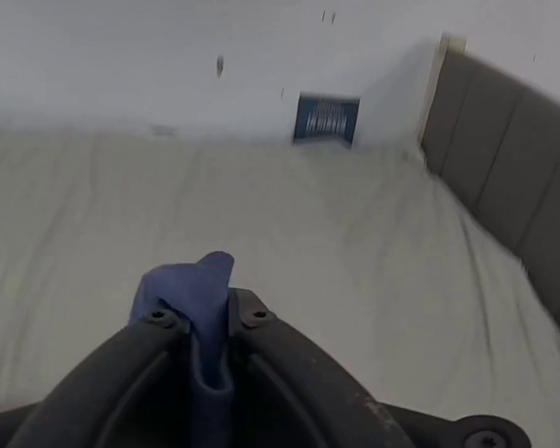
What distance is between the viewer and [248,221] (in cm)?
68.0

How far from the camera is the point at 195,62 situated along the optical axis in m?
0.884

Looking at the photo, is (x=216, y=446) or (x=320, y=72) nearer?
(x=216, y=446)

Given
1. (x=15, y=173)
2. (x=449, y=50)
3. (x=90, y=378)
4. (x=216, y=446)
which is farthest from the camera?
(x=449, y=50)

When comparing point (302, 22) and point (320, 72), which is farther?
point (320, 72)

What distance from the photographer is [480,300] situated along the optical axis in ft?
1.806

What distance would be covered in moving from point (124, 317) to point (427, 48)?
1001 mm

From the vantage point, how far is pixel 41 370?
0.371 m

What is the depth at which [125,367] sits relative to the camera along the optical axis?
0.246 ft

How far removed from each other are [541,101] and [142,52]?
3.031 ft

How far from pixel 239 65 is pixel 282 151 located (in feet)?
0.838

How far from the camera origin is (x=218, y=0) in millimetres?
793

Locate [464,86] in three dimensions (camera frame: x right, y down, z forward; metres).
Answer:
(0.449, -0.294, 0.781)

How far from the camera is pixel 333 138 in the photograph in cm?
106.3

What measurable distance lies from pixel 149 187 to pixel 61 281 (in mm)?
295

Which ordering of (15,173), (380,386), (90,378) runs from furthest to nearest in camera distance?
(15,173) → (380,386) → (90,378)

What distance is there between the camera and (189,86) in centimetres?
92.1

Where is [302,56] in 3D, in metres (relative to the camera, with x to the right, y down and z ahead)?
(0.070, -0.434, 0.914)

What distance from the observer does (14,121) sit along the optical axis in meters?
0.897

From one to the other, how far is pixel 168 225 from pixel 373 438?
61.0 centimetres

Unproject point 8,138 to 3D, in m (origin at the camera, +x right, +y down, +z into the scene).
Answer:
(-0.699, -0.190, 0.768)

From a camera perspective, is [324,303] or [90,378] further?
[324,303]

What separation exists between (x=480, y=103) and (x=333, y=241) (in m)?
0.452
